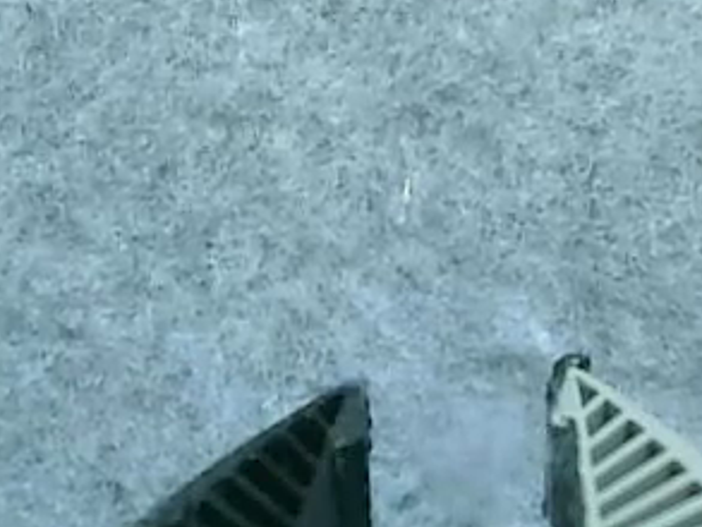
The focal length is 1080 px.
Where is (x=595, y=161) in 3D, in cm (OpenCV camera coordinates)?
(3.8, -1.6, 16.5)

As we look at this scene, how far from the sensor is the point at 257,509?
4.35 inches

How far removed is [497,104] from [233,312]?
0.176 feet

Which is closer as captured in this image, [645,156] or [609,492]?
[609,492]

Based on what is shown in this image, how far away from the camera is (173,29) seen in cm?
19.5

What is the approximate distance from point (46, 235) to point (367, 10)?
66 millimetres

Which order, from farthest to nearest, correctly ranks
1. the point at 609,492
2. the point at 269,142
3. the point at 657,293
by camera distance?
1. the point at 269,142
2. the point at 657,293
3. the point at 609,492

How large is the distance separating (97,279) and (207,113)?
33mm

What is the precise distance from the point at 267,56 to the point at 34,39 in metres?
0.045

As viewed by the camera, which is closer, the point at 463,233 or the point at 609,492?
the point at 609,492

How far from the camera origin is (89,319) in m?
0.180

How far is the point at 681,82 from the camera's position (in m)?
0.166

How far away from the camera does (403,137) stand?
175mm

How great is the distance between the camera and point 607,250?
161 mm

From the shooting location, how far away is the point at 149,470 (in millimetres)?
169

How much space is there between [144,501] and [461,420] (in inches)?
1.97

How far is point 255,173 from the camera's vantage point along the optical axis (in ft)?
0.594

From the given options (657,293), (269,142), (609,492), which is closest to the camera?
(609,492)

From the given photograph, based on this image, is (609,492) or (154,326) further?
(154,326)

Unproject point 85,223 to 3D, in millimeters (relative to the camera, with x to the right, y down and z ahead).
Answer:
(-45, -7, 186)

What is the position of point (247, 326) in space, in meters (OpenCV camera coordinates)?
(-0.016, 0.010, 0.172)

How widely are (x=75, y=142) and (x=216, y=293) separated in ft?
0.132

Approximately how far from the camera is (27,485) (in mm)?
172
